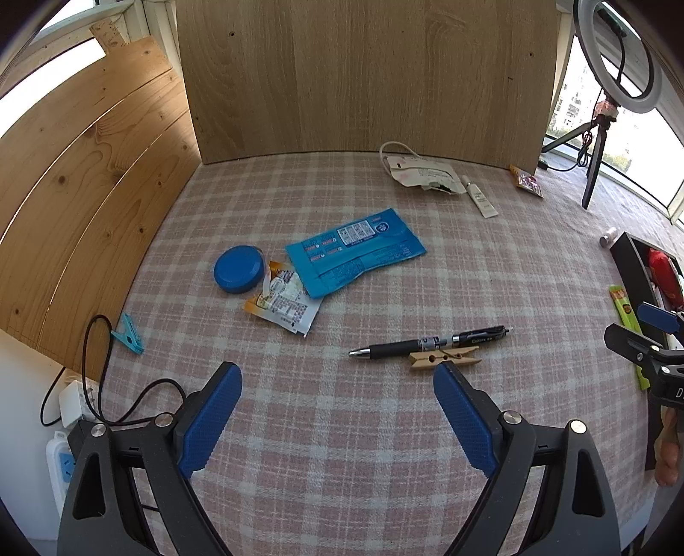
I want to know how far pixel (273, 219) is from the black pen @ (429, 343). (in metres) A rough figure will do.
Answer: 0.21 m.
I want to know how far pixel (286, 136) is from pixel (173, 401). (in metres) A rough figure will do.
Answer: 0.36 m.
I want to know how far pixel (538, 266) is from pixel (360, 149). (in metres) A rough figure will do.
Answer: 0.28 m.
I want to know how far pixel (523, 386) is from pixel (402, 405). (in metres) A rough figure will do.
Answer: 0.11 m.
